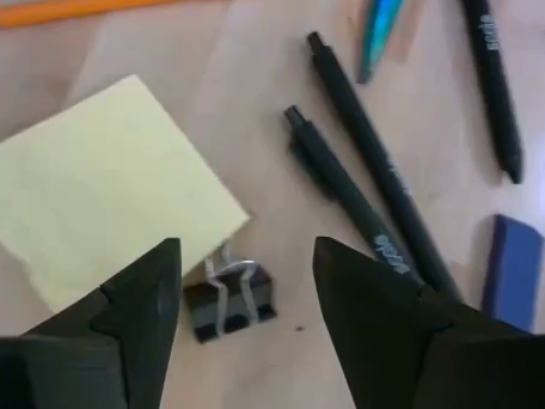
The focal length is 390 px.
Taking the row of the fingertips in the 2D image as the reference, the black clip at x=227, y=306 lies below it.
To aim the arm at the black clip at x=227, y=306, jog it 0.7 cm left and 3.1 cm down.
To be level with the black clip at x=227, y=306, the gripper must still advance 2.2 cm.
